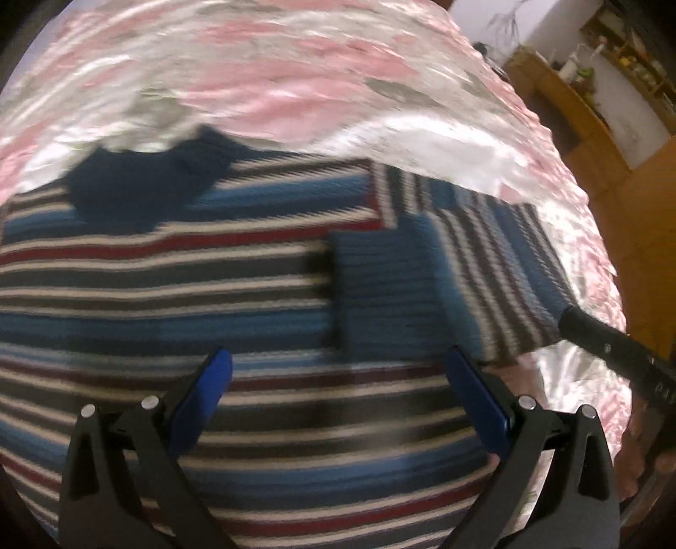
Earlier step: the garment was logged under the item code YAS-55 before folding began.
[request] how far away is the surface at (x=221, y=115) from the camera in this shot
Tell me briefly.
[reply] 0.203 meters or so.
[request] What is the distance between the camera and the pink flowered bedspread at pixel (x=295, y=76)? Answer in a sentence.
[reply] Its depth is about 0.250 meters.
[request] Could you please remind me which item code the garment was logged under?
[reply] YAS-55
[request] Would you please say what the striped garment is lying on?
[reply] The striped garment is lying on a shiny bedspread with a pink and white pattern.
[request] Estimate the distance that separates the surface at (x=403, y=207) and the surface at (x=404, y=456). Tell me briefly.
[reply] 0.183 meters
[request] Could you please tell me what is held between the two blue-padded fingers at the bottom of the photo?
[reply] Nothing is held between them
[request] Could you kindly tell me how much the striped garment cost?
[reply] I'm sorry, but the photo can't show how much the garment cost.
